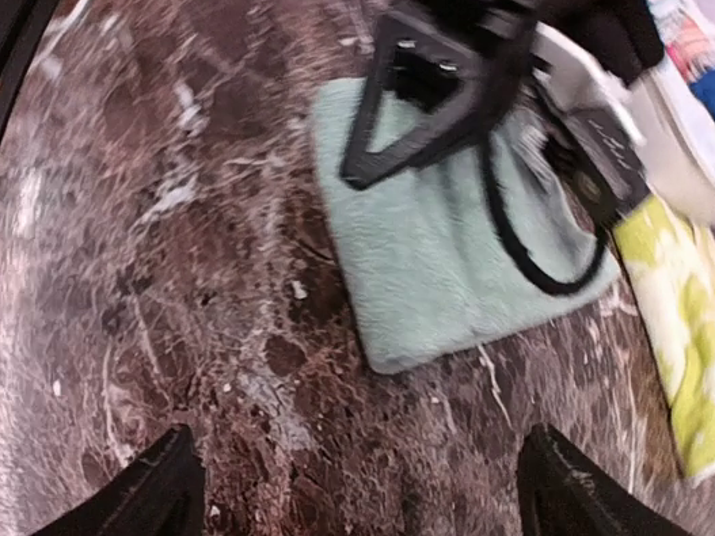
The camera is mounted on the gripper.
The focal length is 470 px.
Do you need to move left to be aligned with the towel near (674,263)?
No
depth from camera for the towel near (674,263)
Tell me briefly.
310mm, roughly.
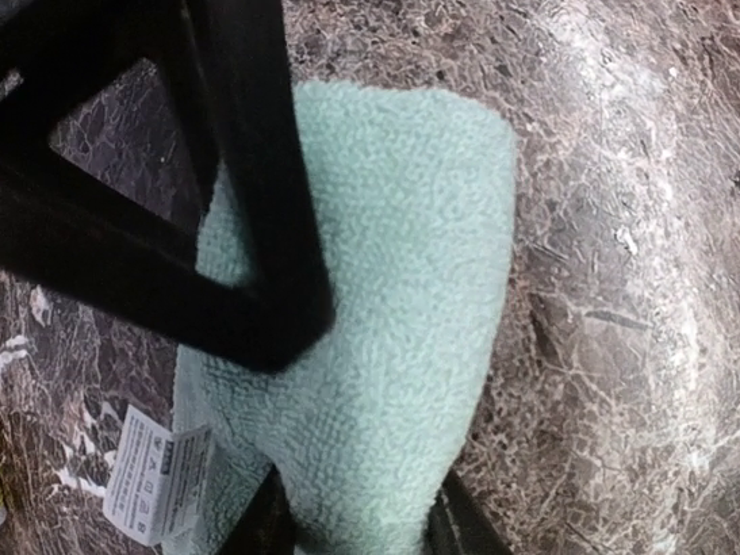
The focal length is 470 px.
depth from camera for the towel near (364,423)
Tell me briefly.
68mm, roughly.
